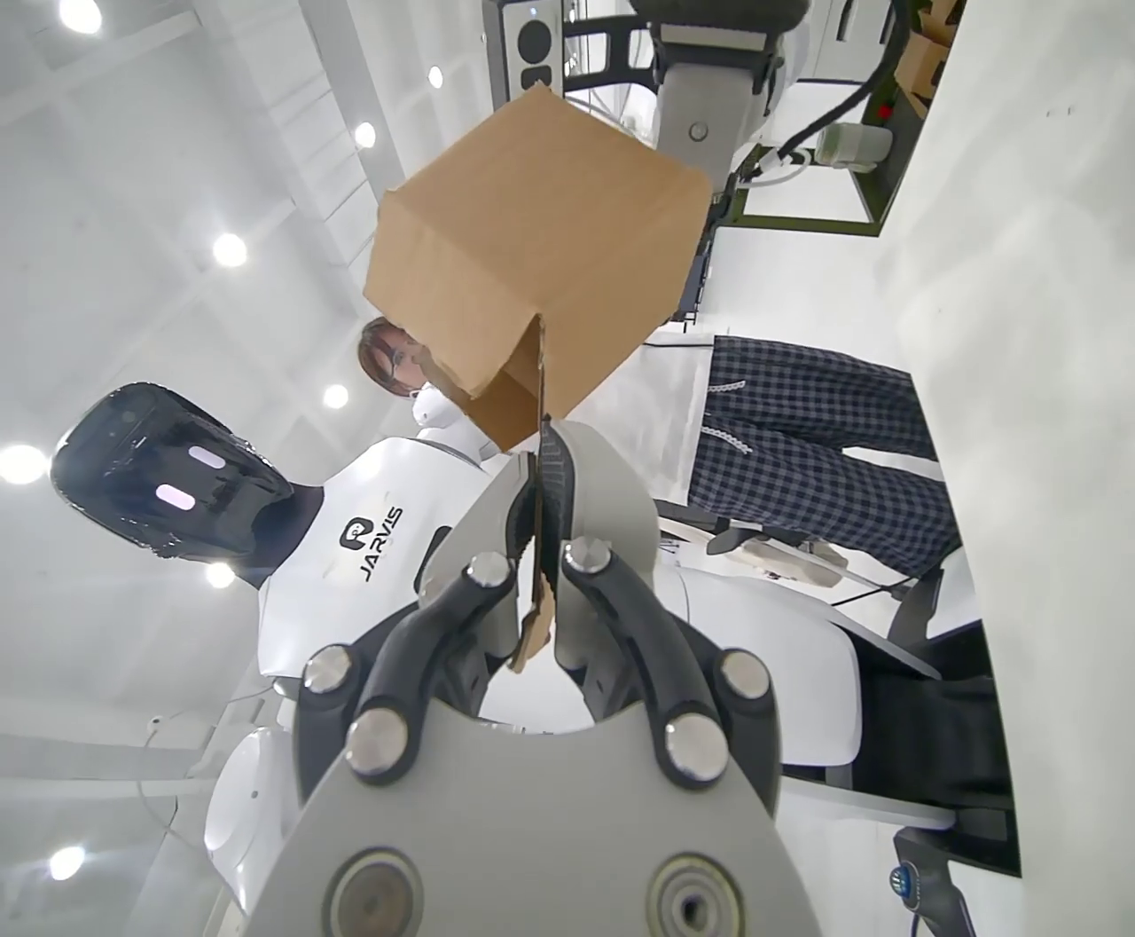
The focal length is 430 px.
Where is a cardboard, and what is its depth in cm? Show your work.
Location: (924, 59)
Edge pixels: (910, 94), (930, 39)
Span in pixels = √((930 - 910)² + (94 - 39)²) = 59 px
Physical span ≈ 8.9 cm
Distance from the camera = focal length · physical span / span in pixels = 430 · 8.9 / 59 = 64.9 cm
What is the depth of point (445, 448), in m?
0.486
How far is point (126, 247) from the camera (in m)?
2.685
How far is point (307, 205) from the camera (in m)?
3.650
